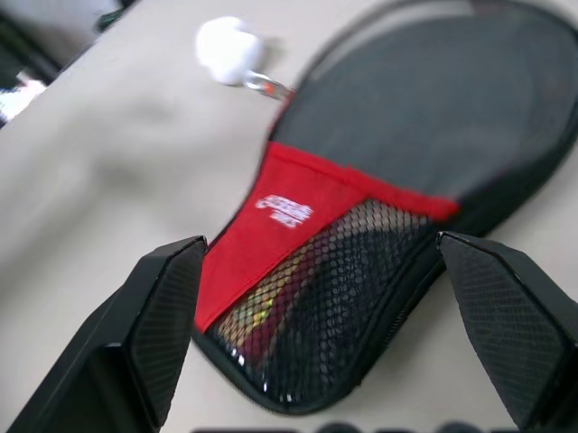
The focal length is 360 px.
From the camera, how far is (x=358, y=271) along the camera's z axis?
0.158 metres

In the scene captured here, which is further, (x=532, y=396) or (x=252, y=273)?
(x=252, y=273)

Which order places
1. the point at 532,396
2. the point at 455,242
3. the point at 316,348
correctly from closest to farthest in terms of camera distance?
the point at 532,396 → the point at 455,242 → the point at 316,348

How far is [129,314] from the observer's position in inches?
2.50

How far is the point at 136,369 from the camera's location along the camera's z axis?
0.201 ft

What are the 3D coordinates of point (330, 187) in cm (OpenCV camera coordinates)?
(2.5, -1.6, 19.1)

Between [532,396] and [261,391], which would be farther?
[261,391]

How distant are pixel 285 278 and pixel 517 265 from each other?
11.2cm

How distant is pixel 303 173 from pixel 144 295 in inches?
5.78

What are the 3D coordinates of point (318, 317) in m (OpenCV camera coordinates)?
(0.015, 0.044, 0.156)

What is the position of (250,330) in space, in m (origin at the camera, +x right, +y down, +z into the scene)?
(-0.016, 0.054, 0.168)

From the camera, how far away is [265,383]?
154mm

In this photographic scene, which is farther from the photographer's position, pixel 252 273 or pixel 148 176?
pixel 148 176

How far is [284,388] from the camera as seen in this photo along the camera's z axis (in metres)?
0.149

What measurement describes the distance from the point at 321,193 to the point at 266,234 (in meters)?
0.037

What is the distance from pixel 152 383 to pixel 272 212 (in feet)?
0.452

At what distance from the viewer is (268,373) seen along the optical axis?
0.155m

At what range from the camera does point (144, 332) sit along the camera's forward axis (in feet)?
0.209

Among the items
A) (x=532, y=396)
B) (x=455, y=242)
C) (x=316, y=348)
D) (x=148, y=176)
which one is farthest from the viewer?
(x=148, y=176)

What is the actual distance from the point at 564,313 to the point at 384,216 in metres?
0.108

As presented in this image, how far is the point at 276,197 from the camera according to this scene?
0.666ft

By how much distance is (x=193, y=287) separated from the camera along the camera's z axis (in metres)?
0.092

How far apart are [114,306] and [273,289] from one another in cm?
11.2
